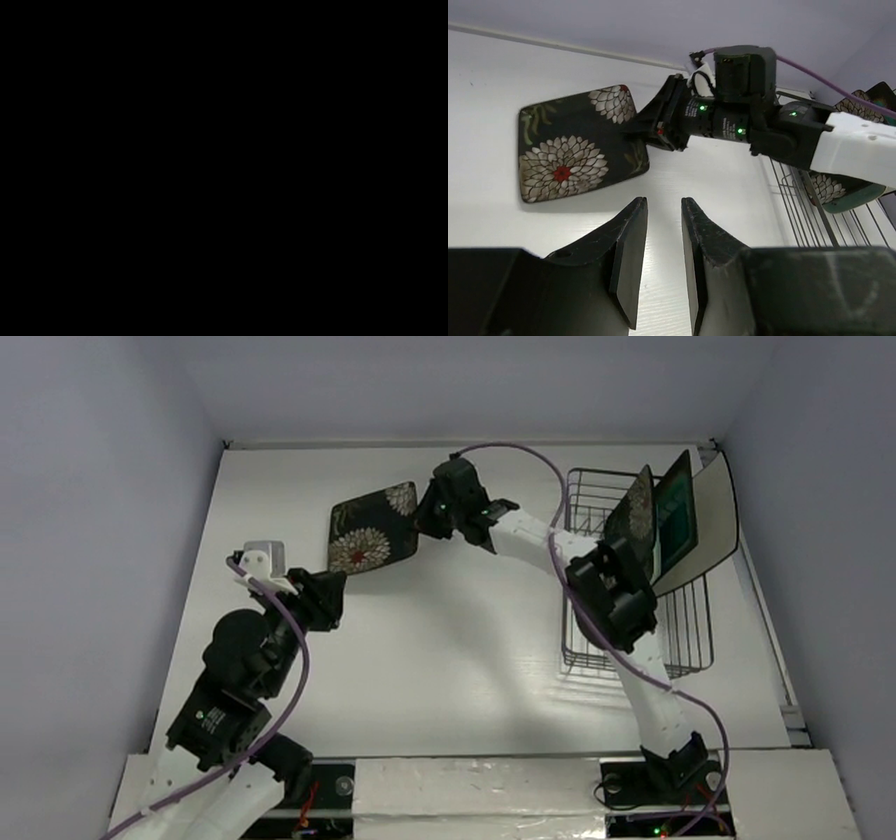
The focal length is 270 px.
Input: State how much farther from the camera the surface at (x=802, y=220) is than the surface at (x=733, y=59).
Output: The depth of the surface at (x=802, y=220) exceeds that of the surface at (x=733, y=59) by 0.274 m.
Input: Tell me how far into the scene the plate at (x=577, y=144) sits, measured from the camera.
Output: Measured from the camera, the plate at (x=577, y=144) is 0.427 m away.
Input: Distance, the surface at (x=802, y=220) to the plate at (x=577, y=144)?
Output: The distance from the surface at (x=802, y=220) to the plate at (x=577, y=144) is 0.469 m.
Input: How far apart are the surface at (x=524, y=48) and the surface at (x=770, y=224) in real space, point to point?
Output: Measured point to point, the surface at (x=524, y=48) and the surface at (x=770, y=224) are 0.607 m apart.
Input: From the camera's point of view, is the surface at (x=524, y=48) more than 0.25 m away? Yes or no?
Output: Yes.
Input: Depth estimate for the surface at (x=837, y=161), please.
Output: The distance from the camera to the surface at (x=837, y=161) is 0.289 m.
